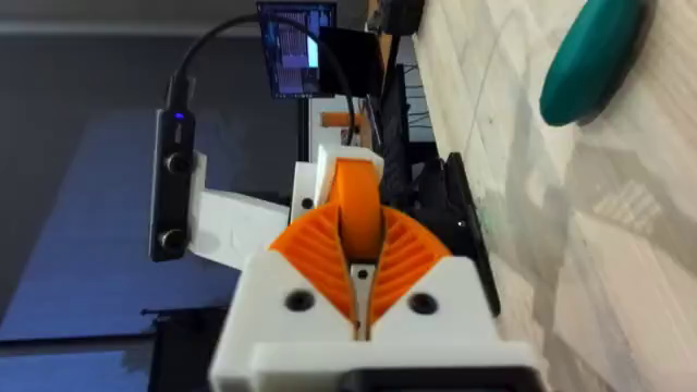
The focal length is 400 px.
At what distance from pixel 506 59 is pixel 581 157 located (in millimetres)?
142

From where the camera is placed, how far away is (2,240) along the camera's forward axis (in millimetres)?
2040

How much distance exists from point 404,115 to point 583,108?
55.5 centimetres

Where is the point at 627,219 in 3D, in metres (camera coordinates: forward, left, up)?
(0.228, -0.158, -0.017)

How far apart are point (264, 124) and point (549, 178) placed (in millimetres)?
2386

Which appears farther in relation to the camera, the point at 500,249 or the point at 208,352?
the point at 208,352

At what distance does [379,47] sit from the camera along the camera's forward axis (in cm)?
151.4

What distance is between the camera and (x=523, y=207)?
344 millimetres

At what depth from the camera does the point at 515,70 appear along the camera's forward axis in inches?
13.87

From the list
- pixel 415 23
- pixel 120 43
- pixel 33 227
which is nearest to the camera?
pixel 415 23

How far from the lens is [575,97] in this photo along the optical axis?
0.236m

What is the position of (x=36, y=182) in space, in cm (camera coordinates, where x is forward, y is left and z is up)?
(219.3, 174.7, 4.4)

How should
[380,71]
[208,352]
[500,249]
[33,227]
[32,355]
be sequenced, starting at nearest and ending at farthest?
1. [500,249]
2. [380,71]
3. [208,352]
4. [32,355]
5. [33,227]

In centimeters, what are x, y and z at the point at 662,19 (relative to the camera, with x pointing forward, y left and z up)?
(20.2, -15.7, 8.7)

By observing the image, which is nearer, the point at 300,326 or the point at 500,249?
the point at 300,326

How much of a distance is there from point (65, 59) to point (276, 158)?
61.64 inches

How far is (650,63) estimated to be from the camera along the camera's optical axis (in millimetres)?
210

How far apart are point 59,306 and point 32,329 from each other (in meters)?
0.141

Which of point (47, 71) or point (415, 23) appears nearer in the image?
point (415, 23)

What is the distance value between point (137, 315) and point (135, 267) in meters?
0.245

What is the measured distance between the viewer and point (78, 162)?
89.43 inches

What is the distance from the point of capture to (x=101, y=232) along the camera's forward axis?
2.104 metres

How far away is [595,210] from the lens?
0.837 feet
